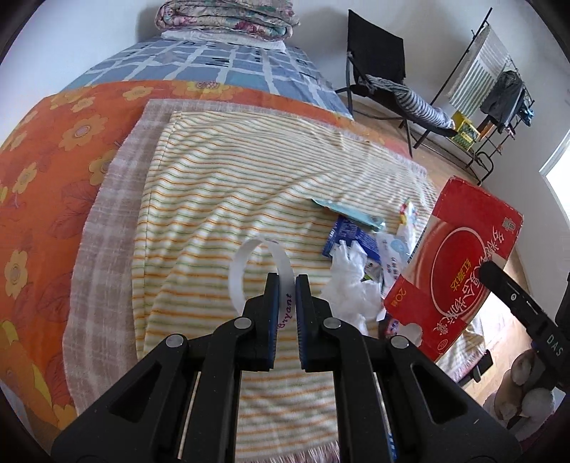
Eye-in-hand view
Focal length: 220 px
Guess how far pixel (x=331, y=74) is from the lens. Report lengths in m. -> I'd estimate 1.430 m.
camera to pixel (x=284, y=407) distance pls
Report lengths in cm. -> It's 14.3 cm away.
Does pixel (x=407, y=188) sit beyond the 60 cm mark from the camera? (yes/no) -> No.
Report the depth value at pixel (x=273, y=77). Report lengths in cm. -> About 61.2 cm.
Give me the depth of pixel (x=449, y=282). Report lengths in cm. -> Looks like 13.8 cm.
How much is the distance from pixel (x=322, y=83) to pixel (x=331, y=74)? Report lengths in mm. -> Approximately 986 mm.
